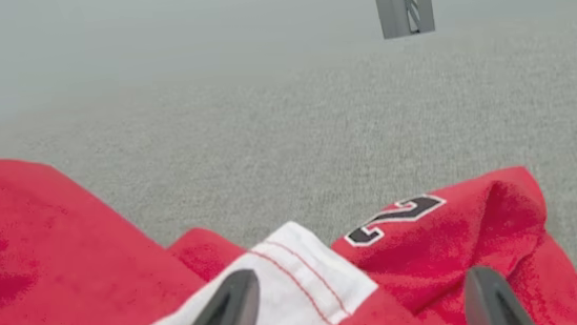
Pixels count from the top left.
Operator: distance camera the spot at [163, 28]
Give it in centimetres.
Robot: about 74.6 centimetres
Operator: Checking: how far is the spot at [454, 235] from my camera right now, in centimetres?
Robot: about 15.0 centimetres
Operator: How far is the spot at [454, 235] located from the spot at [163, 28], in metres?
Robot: about 0.662 metres
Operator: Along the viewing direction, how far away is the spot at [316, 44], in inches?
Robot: about 27.8 inches
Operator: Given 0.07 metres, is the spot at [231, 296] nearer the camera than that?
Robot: no
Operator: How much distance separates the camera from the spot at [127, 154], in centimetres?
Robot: about 32.7 centimetres
